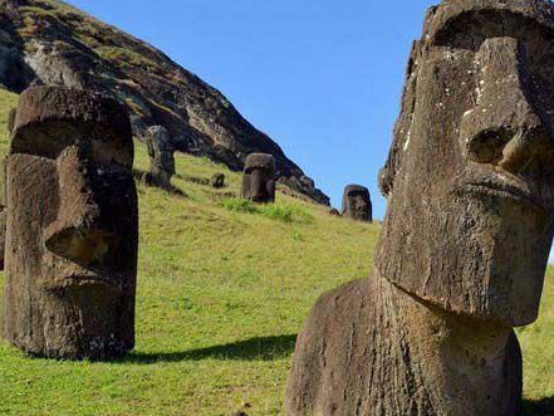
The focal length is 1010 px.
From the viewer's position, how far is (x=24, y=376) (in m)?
11.3

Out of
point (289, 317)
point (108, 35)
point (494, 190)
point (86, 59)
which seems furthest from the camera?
point (108, 35)

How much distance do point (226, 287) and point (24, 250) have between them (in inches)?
271

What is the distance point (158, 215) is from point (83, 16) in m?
53.4

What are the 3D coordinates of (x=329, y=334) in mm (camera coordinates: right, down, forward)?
(464, 1116, 8878)

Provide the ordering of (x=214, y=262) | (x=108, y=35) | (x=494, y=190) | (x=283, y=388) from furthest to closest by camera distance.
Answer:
(x=108, y=35) > (x=214, y=262) > (x=283, y=388) > (x=494, y=190)

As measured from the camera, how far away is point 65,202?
12395 millimetres

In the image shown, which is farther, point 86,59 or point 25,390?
point 86,59

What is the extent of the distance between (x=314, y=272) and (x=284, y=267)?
2.83ft

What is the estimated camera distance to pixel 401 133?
339 inches

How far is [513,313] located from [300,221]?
23503 millimetres

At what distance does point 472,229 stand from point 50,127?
6779 millimetres

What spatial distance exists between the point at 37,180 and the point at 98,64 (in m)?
50.9

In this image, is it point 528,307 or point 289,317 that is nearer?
point 528,307

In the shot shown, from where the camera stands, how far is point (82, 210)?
1213cm

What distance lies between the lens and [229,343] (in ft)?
44.8

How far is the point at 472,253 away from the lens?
7.63m

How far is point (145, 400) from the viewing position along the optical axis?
10.5 m

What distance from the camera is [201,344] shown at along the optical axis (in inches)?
540

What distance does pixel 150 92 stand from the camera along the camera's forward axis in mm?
66575

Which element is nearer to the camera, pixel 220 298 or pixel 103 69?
pixel 220 298

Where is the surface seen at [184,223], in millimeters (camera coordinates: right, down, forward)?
(-2377, 386, 26025)

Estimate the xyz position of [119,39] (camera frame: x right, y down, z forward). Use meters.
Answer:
(-11.75, -12.62, 76.37)
